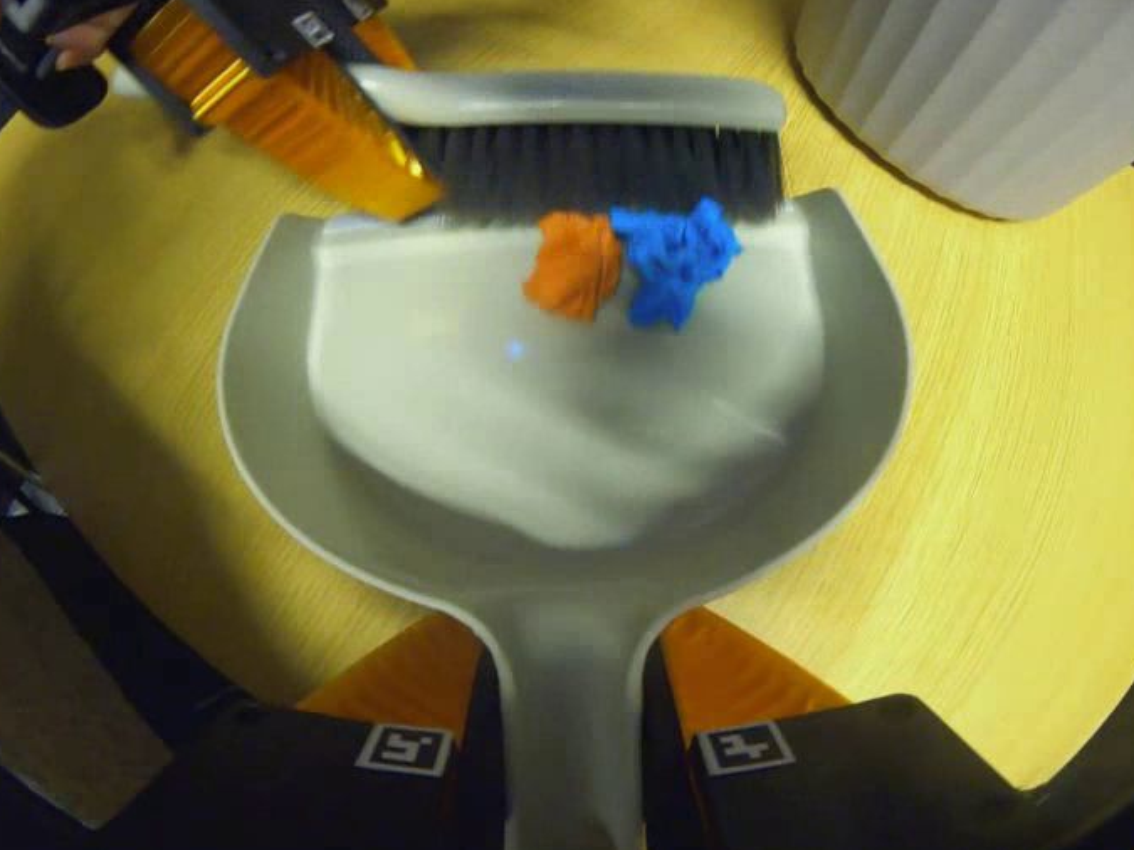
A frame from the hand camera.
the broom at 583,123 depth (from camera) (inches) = 6.6
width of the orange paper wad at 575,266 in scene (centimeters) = 3.0
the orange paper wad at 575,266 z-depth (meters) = 0.181
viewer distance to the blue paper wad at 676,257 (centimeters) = 18.0
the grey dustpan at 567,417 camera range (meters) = 0.176
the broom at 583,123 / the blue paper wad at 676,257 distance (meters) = 0.062
